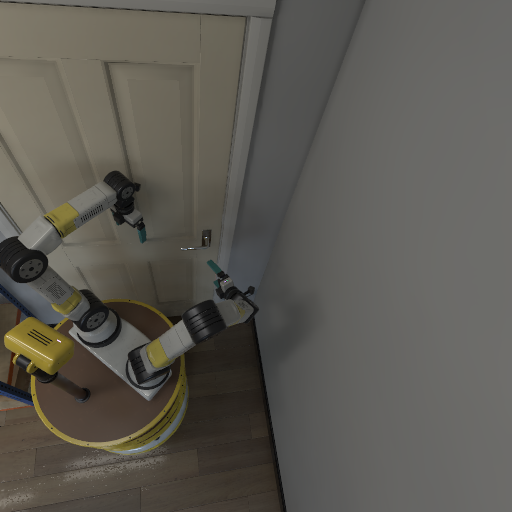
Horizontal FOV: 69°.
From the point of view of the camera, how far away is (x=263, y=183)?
142.2 cm

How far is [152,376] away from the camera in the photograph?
4.132 ft

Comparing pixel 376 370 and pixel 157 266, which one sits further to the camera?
pixel 157 266

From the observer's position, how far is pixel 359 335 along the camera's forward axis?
1.03m

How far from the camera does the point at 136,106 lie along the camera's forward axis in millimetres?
1040

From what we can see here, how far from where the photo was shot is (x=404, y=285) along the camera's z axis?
0.81 meters

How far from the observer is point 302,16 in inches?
34.98

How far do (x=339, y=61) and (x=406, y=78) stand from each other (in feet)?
1.05

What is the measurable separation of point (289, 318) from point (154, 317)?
0.60m

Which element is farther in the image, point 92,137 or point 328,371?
point 328,371

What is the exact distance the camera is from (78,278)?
1852 mm

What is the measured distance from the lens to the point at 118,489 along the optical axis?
2.03 m

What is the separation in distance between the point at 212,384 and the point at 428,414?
1.79 metres

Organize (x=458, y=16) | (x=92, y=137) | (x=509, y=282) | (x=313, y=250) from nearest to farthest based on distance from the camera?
(x=509, y=282) < (x=458, y=16) < (x=92, y=137) < (x=313, y=250)

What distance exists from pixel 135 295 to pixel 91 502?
1114mm

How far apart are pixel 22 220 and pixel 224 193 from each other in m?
0.76

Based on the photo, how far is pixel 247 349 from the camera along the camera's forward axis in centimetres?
250.8

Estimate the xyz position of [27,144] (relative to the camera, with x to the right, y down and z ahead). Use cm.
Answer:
(-67.1, -32.7, 109.5)

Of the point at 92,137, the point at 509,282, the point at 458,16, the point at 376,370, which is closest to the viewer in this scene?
the point at 509,282

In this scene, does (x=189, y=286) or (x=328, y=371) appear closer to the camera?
(x=328, y=371)

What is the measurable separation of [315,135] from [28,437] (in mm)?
2213

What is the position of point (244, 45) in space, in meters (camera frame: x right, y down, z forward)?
(-0.029, -0.525, 0.929)

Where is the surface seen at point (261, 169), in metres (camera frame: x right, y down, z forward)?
(0.020, -0.313, 1.350)
